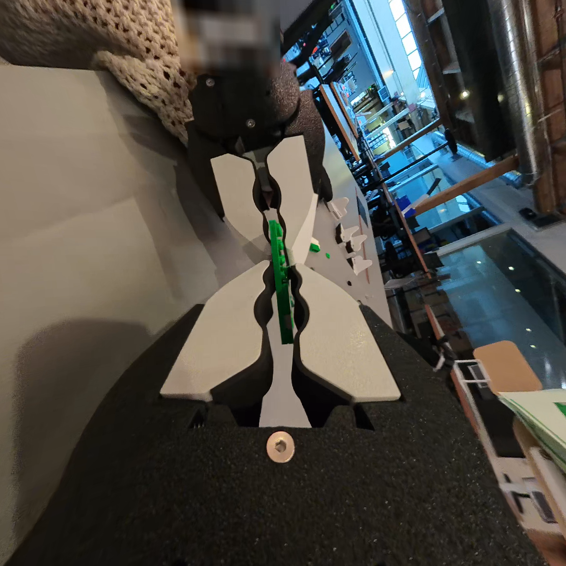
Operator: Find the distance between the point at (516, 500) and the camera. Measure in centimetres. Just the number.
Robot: 150.9
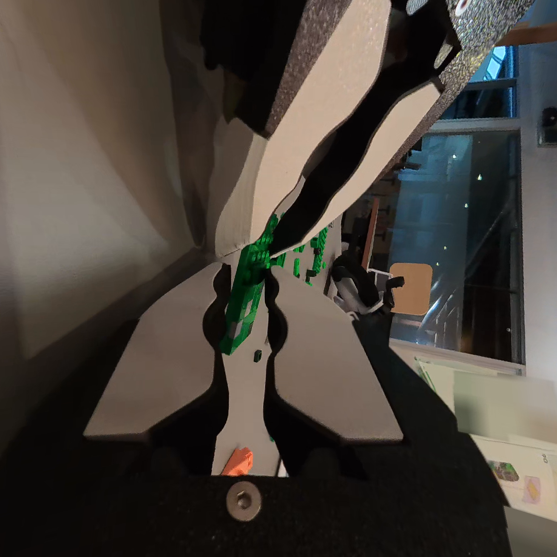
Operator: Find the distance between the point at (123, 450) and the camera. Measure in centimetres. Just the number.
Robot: 5.6
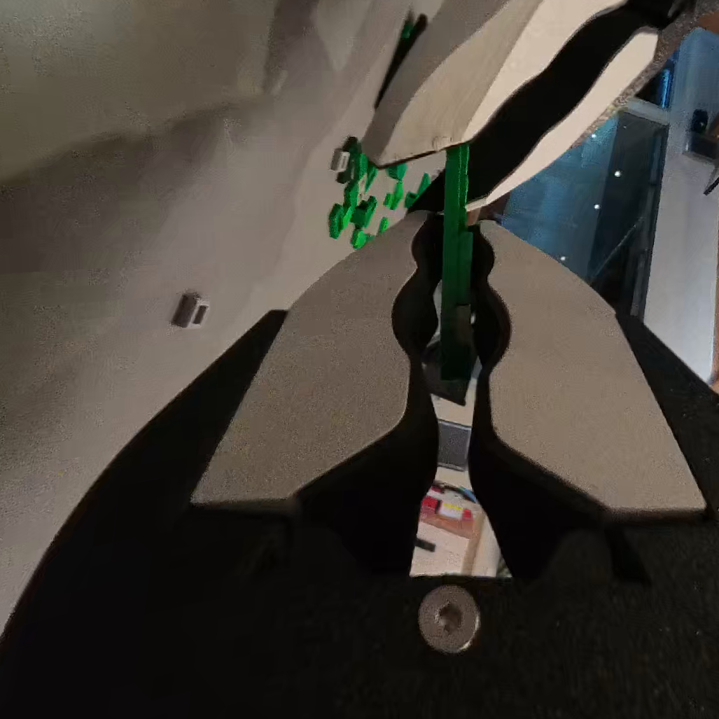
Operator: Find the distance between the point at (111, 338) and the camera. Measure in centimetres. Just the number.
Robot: 11.4
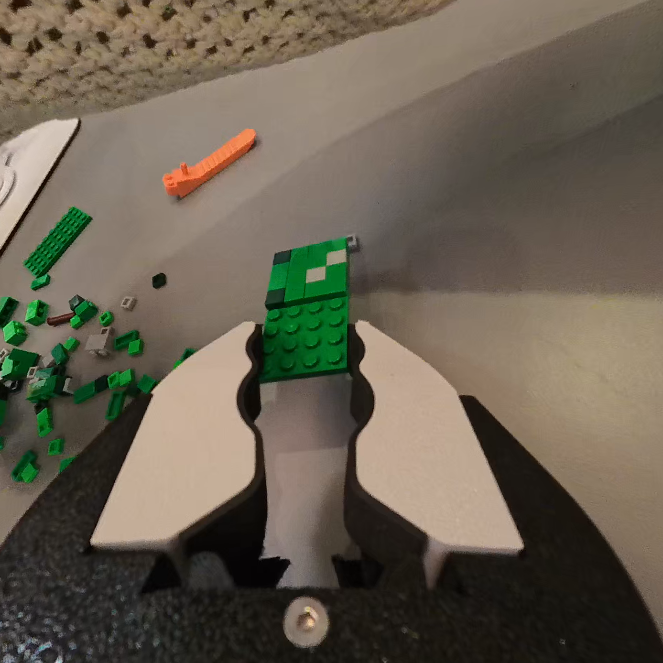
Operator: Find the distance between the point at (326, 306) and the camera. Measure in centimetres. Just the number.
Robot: 14.2
